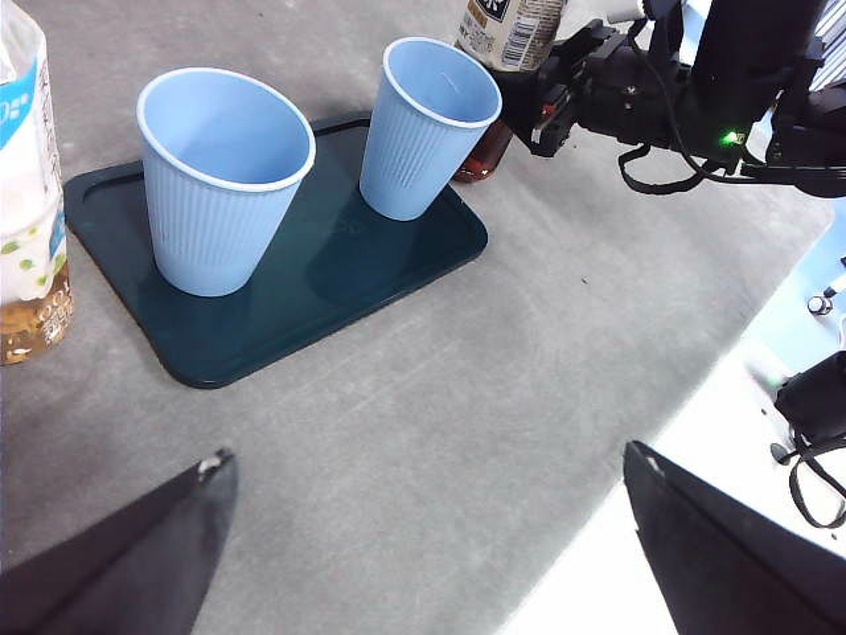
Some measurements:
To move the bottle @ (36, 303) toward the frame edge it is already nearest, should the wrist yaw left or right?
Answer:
right
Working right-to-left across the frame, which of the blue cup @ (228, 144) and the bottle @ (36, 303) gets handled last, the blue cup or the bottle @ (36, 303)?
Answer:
the bottle
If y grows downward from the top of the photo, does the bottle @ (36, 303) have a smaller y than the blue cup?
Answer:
no
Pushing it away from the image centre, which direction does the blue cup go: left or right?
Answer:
left
